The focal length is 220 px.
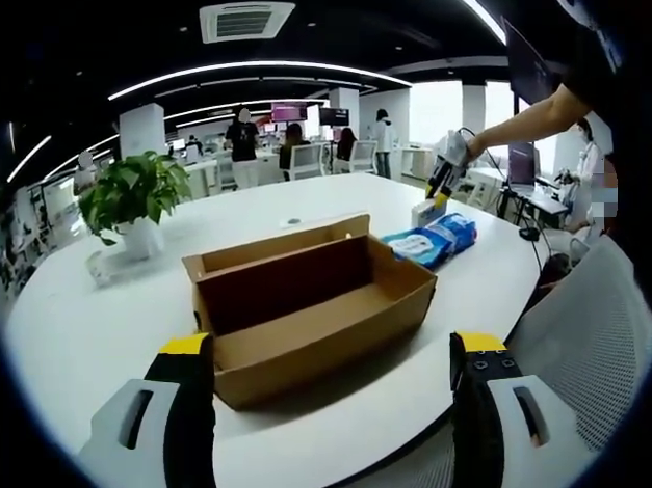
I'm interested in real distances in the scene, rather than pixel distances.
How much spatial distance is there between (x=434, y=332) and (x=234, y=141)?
9.803 ft

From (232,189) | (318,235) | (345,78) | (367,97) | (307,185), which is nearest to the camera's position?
(318,235)

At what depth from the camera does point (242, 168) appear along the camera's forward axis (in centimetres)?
272.3

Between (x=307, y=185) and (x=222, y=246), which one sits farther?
(x=307, y=185)

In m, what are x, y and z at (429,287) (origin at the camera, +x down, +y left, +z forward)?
(0.056, -0.132, 0.255)

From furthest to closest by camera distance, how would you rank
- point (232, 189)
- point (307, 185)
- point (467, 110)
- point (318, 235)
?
1. point (467, 110)
2. point (232, 189)
3. point (307, 185)
4. point (318, 235)

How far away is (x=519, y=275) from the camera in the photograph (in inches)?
14.14

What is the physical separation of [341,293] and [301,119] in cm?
352.8

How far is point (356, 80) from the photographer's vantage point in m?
5.012

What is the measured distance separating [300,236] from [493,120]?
519.5 centimetres

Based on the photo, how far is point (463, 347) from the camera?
8.2 cm

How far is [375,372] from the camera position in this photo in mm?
236

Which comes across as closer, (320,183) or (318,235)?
(318,235)

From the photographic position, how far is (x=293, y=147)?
97.67 inches

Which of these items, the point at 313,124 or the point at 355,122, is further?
the point at 355,122

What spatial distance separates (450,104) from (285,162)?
4323 millimetres

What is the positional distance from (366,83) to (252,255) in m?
6.880

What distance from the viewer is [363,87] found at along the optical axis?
5520mm

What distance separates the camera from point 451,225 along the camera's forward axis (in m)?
0.473

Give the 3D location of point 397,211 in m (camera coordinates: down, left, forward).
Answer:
(-0.112, -0.245, 0.720)

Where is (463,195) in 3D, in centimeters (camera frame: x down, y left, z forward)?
(-85.3, -243.4, 329.3)

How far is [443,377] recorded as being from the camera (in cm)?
21.1

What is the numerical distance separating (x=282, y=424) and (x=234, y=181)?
3.186 metres
